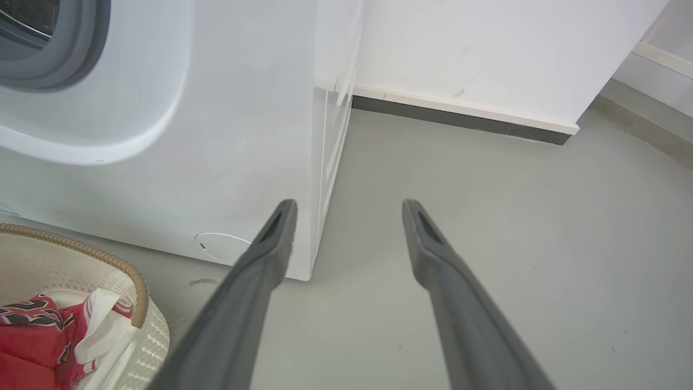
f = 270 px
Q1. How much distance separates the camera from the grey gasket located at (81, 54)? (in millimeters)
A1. 209

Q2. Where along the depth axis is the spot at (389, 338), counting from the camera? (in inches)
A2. 16.6

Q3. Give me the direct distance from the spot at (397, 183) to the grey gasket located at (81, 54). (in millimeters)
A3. 572

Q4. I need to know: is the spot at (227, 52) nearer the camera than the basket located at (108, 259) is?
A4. Yes

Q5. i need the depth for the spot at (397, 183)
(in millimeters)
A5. 656

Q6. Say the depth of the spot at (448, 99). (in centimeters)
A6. 78.6

